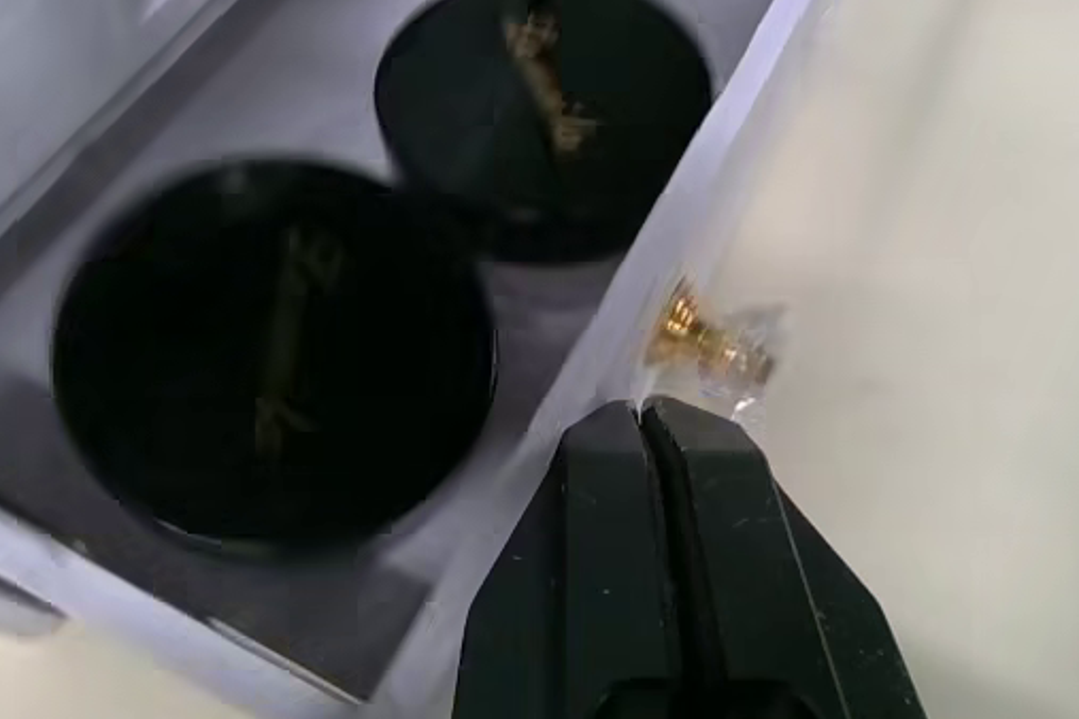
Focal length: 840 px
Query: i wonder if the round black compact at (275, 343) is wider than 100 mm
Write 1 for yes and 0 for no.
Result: 0
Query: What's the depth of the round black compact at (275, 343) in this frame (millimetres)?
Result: 104
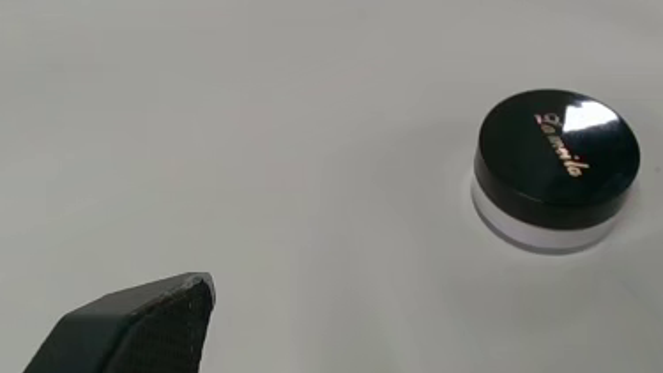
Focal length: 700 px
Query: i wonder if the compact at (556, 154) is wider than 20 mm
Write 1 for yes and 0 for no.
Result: 1
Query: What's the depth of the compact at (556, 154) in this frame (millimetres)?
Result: 221
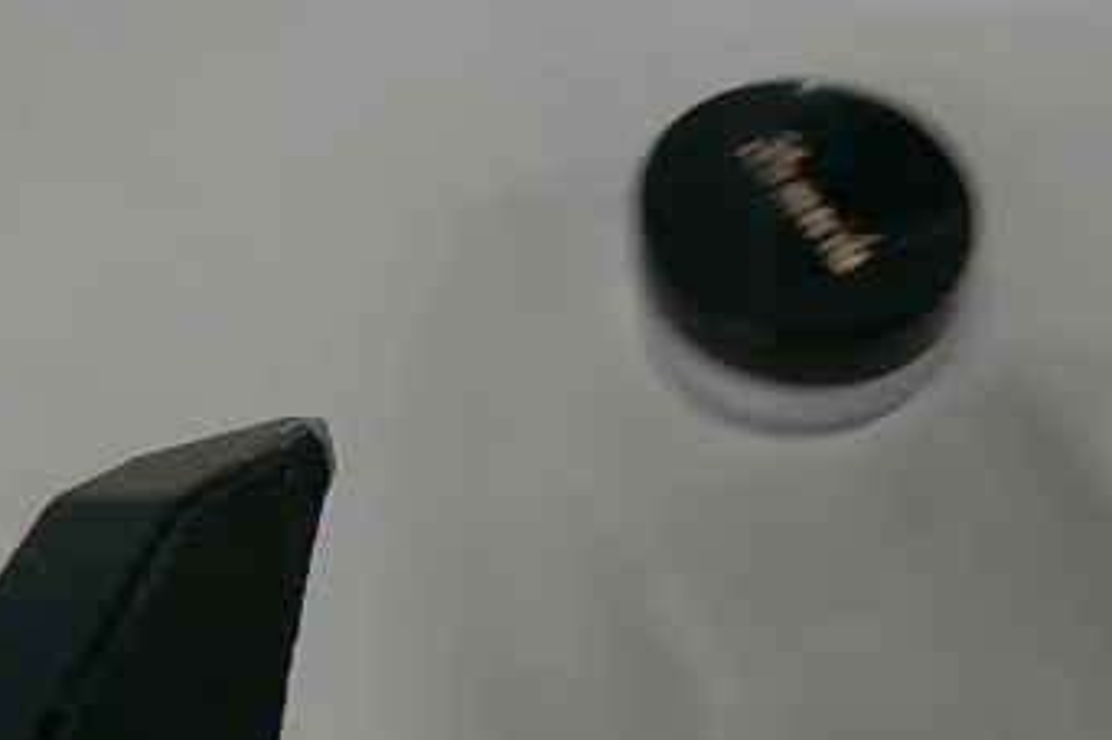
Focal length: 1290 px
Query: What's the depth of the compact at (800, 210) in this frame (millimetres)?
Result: 197
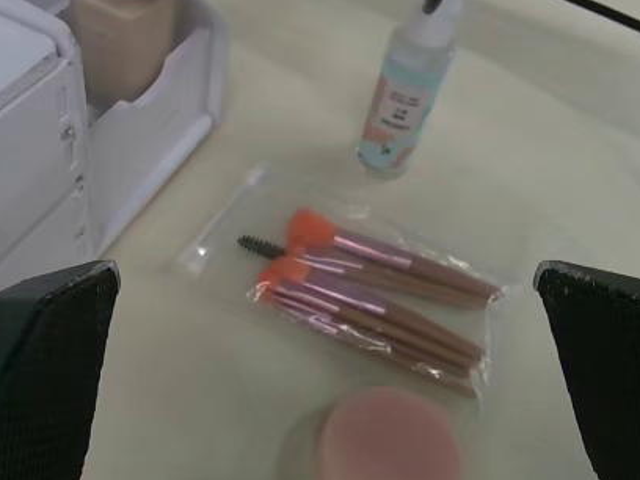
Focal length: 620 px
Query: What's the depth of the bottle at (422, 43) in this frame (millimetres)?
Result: 288
